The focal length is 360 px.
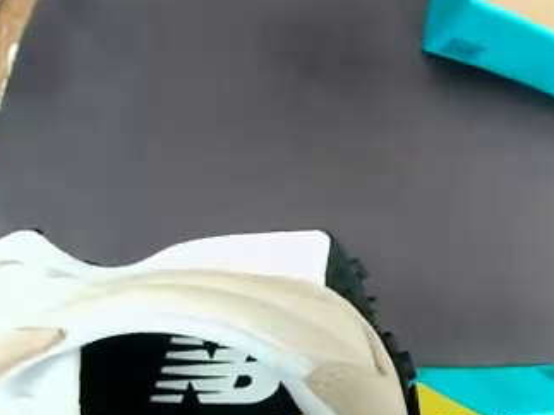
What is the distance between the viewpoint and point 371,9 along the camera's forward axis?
0.405m

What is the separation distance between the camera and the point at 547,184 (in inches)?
15.32

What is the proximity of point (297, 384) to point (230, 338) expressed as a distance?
0.017 metres

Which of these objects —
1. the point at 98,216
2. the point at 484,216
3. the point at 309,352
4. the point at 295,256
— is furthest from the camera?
the point at 98,216

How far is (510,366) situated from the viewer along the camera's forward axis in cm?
39.9

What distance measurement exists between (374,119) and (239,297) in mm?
370

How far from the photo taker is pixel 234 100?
0.422 metres

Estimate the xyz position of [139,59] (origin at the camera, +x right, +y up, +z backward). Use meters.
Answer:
(-0.194, 0.195, -0.431)

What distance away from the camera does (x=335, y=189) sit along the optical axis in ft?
1.358

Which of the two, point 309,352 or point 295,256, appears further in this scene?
point 295,256

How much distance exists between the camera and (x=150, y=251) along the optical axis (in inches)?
17.08

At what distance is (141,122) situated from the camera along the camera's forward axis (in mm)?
432

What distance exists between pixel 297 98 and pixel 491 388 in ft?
1.390

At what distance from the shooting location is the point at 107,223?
1.439 feet

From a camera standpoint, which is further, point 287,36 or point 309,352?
point 287,36

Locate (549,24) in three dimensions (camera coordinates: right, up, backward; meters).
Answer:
(0.368, 0.296, -0.374)

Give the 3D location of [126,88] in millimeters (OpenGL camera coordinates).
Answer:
(-208, 157, -433)

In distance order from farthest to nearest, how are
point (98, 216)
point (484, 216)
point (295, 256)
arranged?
point (98, 216) > point (484, 216) > point (295, 256)

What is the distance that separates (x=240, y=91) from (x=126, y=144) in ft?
0.523

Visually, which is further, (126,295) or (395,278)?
(395,278)

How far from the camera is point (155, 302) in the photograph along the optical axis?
79 mm

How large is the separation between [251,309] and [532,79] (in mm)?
471

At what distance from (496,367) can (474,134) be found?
0.326 meters
